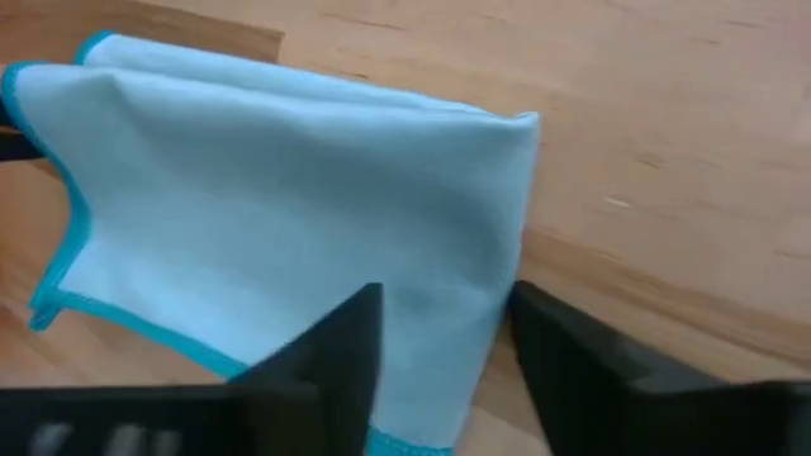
Q: If the gripper moves left in the camera's view, relative to the teal hem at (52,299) is it heading toward it or away from it?
(A) away from it (B) toward it
A: (B) toward it
Q: After a top-bottom mirror of this image, would the part of the towel at (276,185) sit in the right or left half?
(A) right (B) left
A: (B) left
